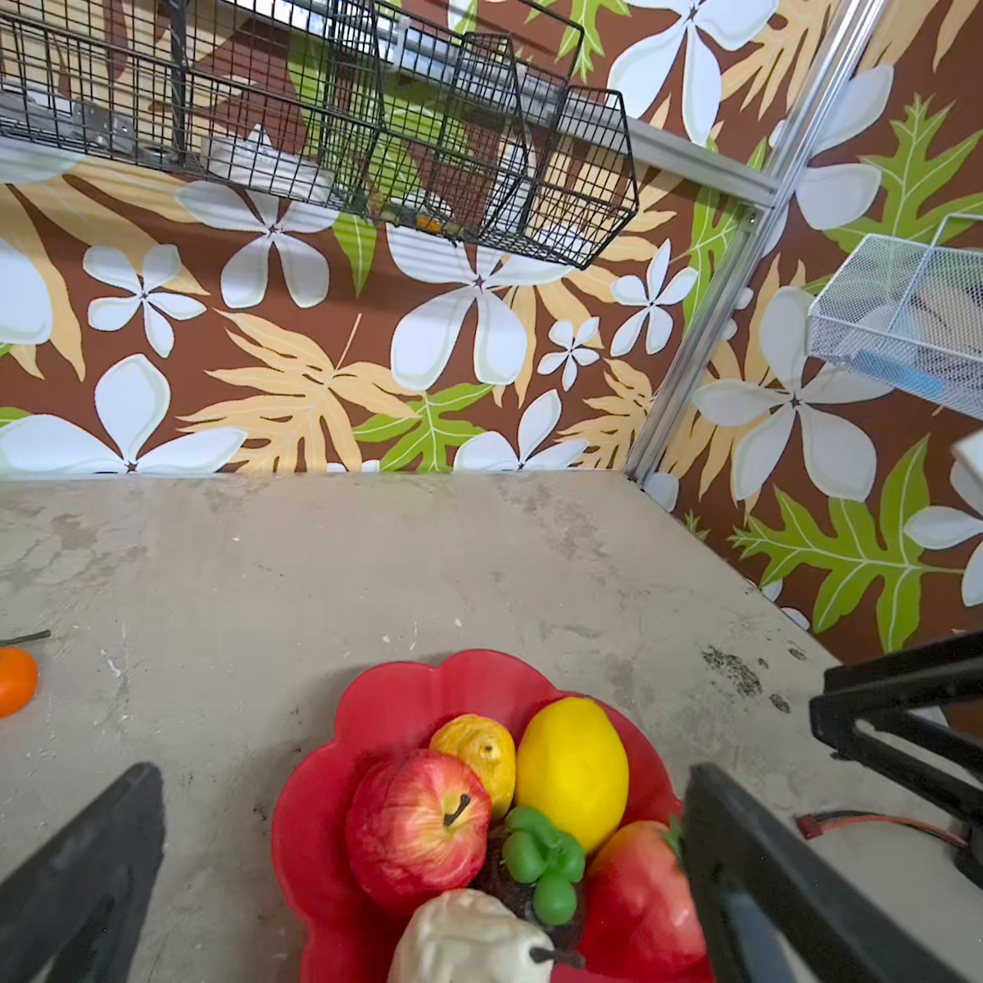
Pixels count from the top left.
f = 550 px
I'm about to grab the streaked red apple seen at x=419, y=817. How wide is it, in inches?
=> Close to 2.9 inches.
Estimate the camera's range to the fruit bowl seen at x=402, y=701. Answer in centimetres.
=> It's about 36.0 centimetres away.
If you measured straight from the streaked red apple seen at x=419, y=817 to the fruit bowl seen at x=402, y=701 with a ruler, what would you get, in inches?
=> Close to 3.9 inches.
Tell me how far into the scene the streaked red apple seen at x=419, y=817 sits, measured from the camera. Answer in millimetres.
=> Somewhere near 262 millimetres.
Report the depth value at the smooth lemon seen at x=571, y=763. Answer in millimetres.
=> I'd estimate 322 millimetres.
